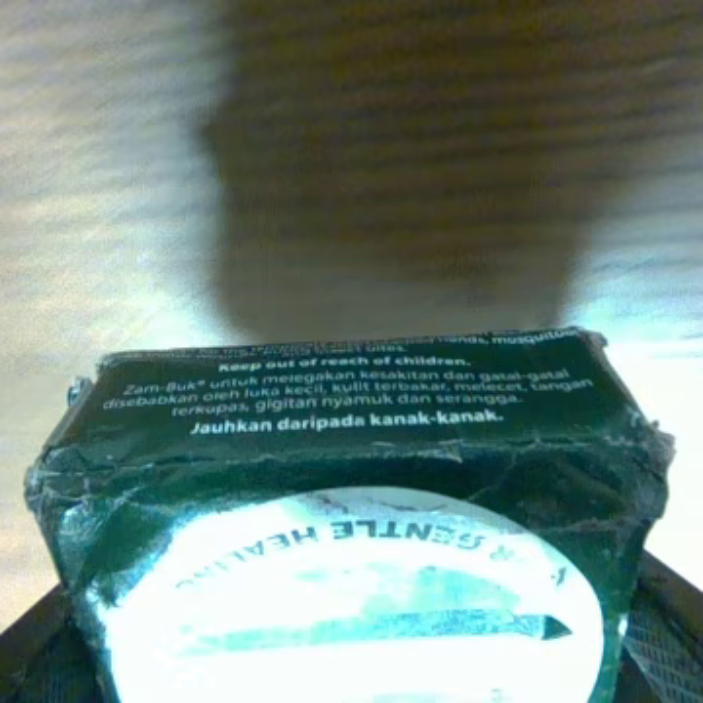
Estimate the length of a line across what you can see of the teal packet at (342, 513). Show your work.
Physical size ≈ 5.9 cm
Edges: (35, 513), (658, 515)
Size in the image = √((658 - 35)² + (515 - 513)²) = 623 px
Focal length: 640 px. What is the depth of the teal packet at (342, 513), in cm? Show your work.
Depth = focal length × physical size / size in the image = 640 × 5.9 / 623 = 6.1 cm
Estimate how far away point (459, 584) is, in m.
0.061
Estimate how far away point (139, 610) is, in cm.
6.3
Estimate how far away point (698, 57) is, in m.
0.078
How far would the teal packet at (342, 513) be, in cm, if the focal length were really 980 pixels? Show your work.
Depth = focal length × physical size / size in the image = 980 × 5.9 / 623 = 9.3 cm
